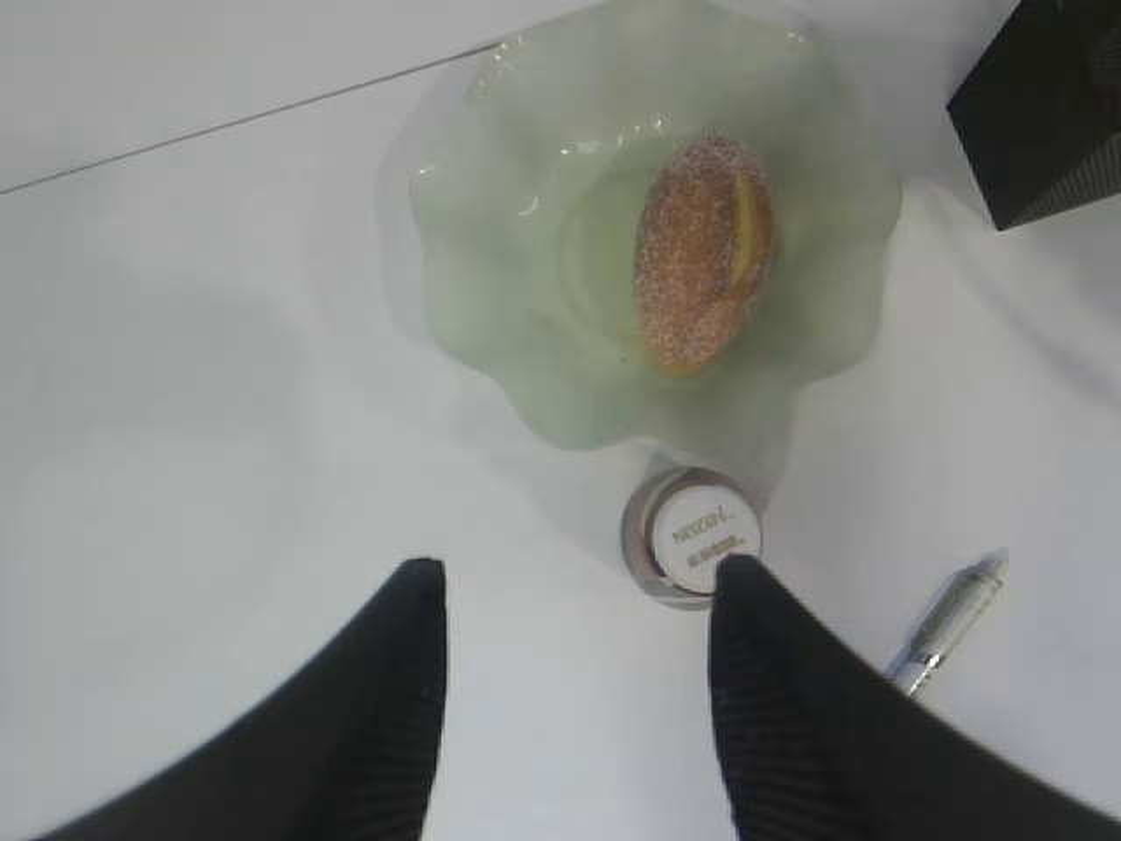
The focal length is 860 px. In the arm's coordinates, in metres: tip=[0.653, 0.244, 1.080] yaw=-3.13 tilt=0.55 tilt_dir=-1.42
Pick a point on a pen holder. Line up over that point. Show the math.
Pen holder: at (1037, 106)
Spot straight below the gripper: (618, 567)
Error right in the picture ~ 0.176 m
Error up in the picture ~ 0.194 m
Picture right, in the arm's axes = (cos(yaw), sin(yaw)) = (cos(-3.13), sin(-3.13)) = (-1.000, -0.012)
Picture up, in the arm's axes = (-sin(yaw), cos(yaw)) = (0.012, -1.000)
Move = error right * picture right + error up * picture up = 0.176 * (-1.000, -0.012) + 0.194 * (0.012, -1.000) = (-0.174, -0.196) m
New position = tip + move = (0.653, 0.244) + (-0.174, -0.196) = (0.479, 0.048) m
Distance to move = sqrt((-0.174)**2 + (-0.196)**2) = 0.262 m
Already lined up (within 0.02 m)? 0.262 >= 0.02, so no
